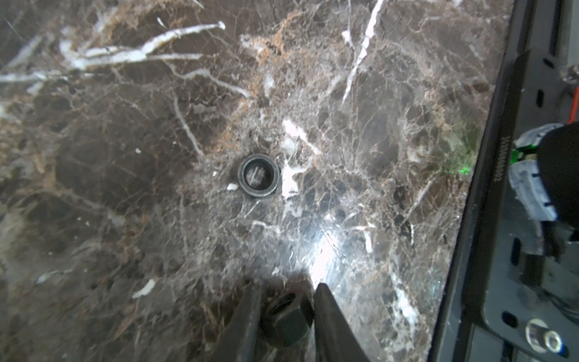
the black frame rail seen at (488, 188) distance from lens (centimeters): 13
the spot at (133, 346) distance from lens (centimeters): 9
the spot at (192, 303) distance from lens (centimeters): 9
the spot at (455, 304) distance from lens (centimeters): 12
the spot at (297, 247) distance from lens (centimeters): 11
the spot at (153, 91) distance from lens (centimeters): 11
